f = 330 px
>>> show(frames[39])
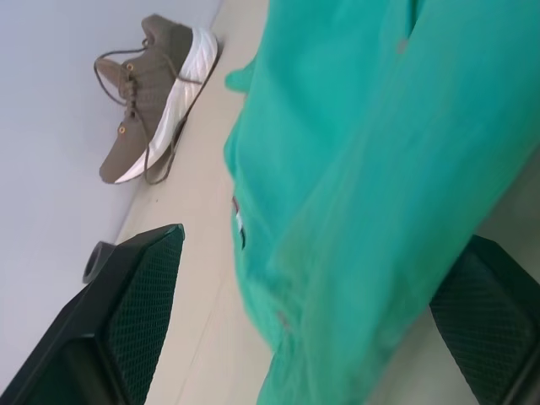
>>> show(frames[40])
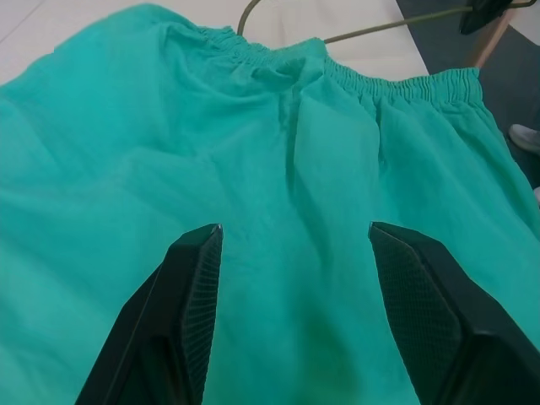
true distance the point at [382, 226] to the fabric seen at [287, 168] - 86 mm.
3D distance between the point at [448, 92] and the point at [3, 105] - 276 mm.
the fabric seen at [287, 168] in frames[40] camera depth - 180 mm.
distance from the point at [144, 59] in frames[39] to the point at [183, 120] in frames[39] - 97 mm.
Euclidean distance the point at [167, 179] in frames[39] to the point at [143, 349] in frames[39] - 419 mm.
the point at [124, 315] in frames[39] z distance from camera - 63 mm.
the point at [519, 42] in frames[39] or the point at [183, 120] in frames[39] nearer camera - The point at [519, 42] in frames[39].
